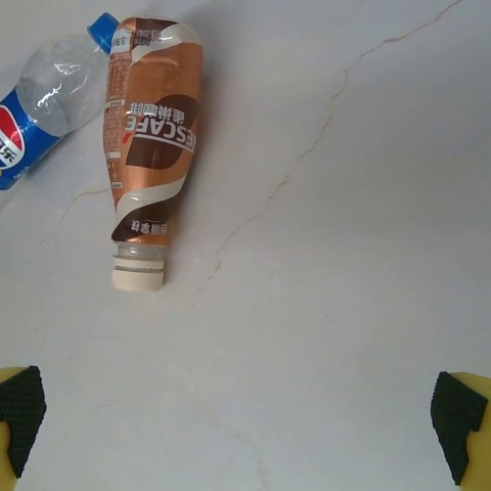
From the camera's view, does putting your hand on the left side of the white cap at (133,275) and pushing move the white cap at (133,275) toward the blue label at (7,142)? No
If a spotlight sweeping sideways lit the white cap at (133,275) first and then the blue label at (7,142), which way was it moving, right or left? Left
